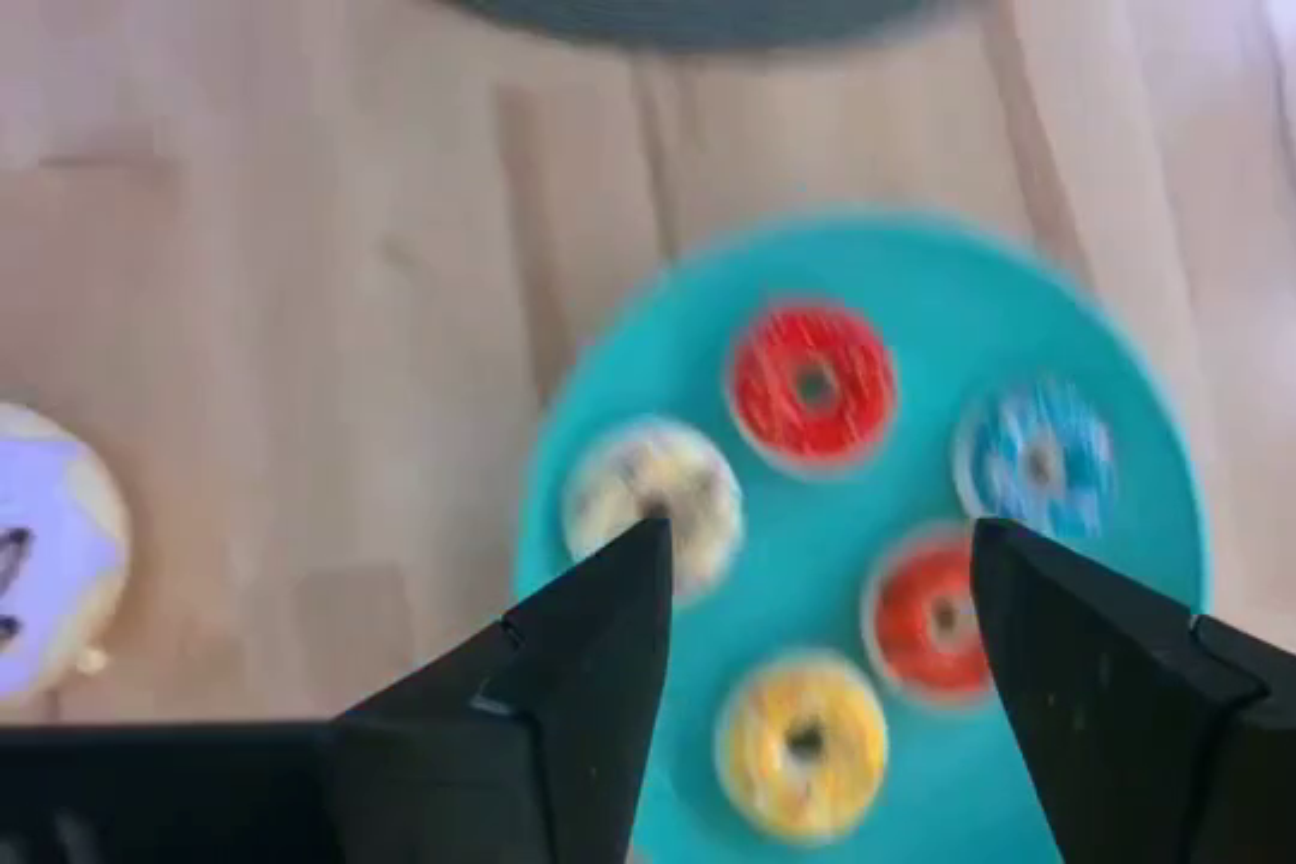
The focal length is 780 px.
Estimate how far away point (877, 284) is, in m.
0.232
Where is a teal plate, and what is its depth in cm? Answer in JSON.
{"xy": [985, 320], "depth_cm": 23.4}
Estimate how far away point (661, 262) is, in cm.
23.5
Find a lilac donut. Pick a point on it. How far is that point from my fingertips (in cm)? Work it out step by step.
Where the fingertips would meet: pixel (838, 561), depth ~ 10.9 cm
Lilac donut: pixel (61, 500), depth ~ 18.5 cm
Forward = object depth - fingertip depth = 18.5 - 10.9 = 7.6 cm
Right of the fingertips ~ -17.9 cm
Down from the fingertips ~ -0.1 cm
Distance = sqrt(forward**2 + right**2 + down**2) = sqrt(7.6**2 + (-17.9)**2 + (-0.1)**2) = 19.4 cm
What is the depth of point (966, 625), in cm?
21.6
